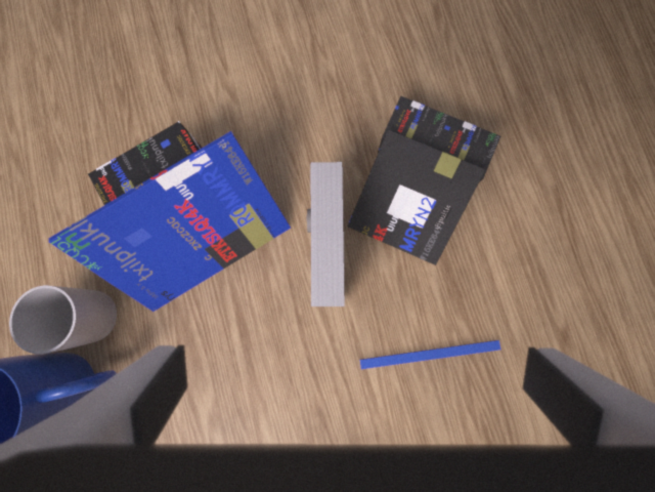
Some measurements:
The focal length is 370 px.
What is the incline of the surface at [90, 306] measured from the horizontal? ~88°
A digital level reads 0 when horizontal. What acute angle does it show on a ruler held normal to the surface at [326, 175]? ~90°
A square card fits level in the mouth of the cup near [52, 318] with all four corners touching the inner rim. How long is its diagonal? ~5 centimeters
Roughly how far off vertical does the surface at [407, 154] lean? ~66°
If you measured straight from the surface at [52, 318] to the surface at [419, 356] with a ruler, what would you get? ~35 centimeters
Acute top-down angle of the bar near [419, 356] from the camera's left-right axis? ~8°
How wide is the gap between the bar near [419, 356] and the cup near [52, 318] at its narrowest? ~24 centimeters
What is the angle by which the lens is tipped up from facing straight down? ~8°
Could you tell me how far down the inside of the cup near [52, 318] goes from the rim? ~6 centimeters
